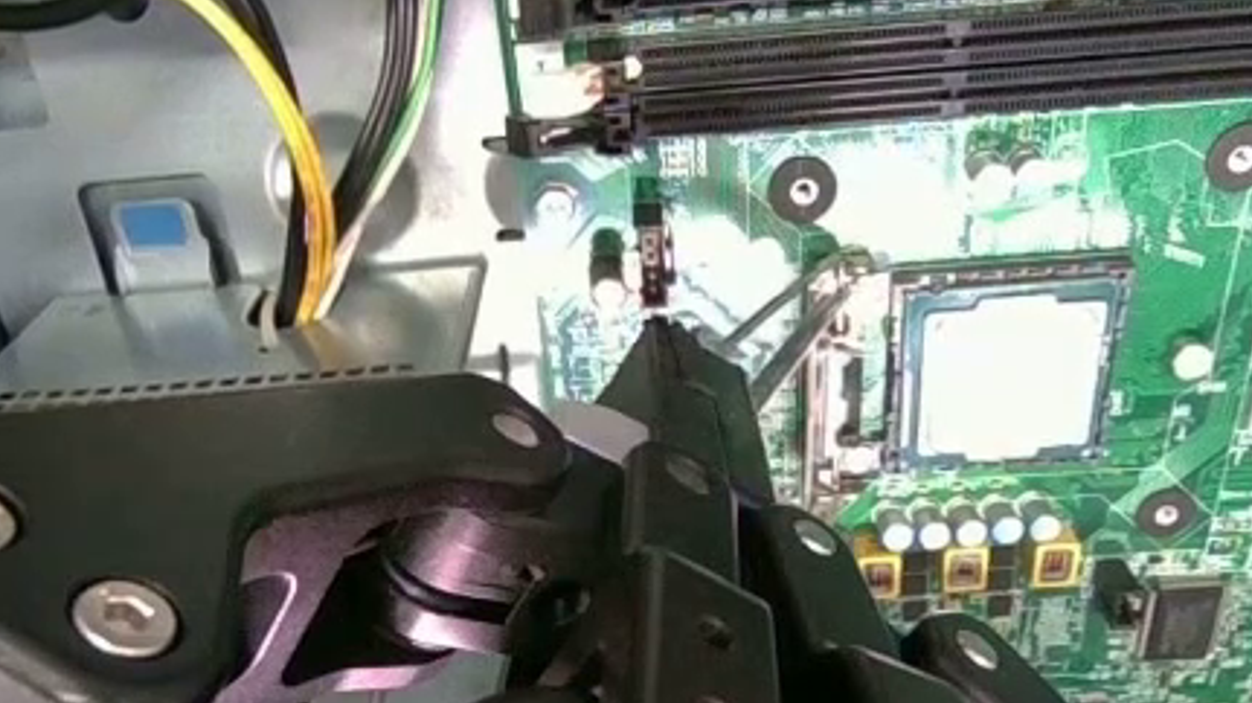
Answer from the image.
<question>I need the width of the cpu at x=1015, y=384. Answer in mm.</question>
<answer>38 mm</answer>
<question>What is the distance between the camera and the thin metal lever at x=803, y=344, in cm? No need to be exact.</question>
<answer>22 cm</answer>
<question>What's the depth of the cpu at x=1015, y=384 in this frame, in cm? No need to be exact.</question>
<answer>22 cm</answer>
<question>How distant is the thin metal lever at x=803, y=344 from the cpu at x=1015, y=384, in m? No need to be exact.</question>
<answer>0.04 m</answer>
